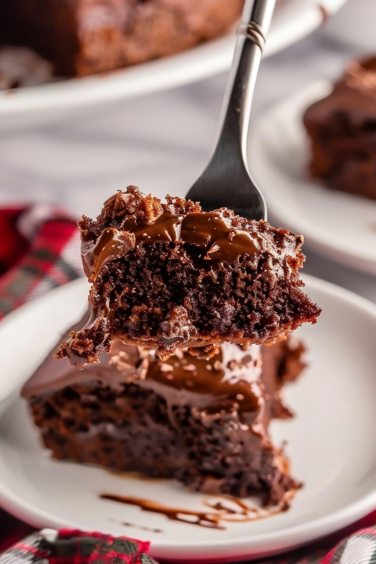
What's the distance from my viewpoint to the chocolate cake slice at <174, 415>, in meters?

0.425 m

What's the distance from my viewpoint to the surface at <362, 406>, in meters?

0.445 m

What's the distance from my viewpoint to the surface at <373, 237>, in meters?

0.564 m

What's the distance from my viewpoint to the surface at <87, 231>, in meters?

0.385 m

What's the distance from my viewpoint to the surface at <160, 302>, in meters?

0.373 m

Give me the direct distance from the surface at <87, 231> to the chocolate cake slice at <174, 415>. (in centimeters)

8.8 cm

